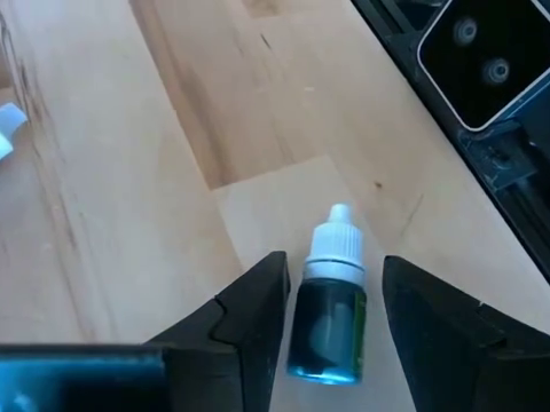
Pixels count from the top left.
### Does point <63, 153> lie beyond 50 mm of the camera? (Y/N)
Y

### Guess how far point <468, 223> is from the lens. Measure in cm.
about 12.3 cm

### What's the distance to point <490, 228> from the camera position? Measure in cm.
about 12.3 cm

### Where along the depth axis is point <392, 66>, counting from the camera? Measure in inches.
about 5.9 in

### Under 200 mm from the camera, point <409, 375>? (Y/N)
Y

